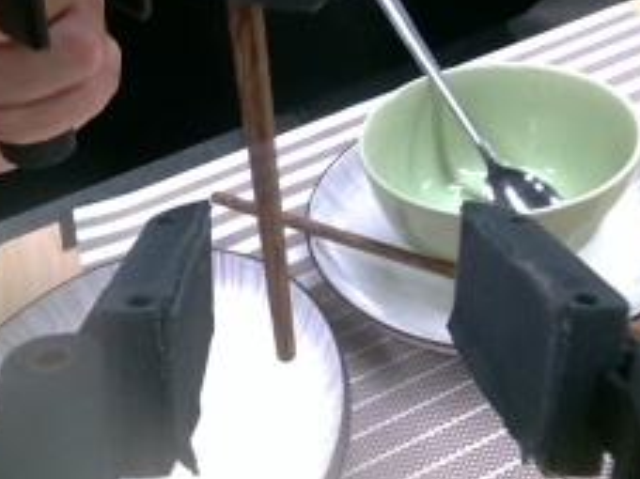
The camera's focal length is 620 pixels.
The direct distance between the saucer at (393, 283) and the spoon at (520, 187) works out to 7.7 cm.
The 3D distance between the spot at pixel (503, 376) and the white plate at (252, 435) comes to 18.9 cm.
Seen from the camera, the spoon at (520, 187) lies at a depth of 30.0 cm.
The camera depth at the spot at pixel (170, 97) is 130.9 cm.
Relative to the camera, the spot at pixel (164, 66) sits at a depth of 125.3 cm.
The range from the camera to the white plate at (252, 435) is 25.7 cm.
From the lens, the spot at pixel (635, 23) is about 47.1 cm away.
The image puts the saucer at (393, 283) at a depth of 31.4 cm.
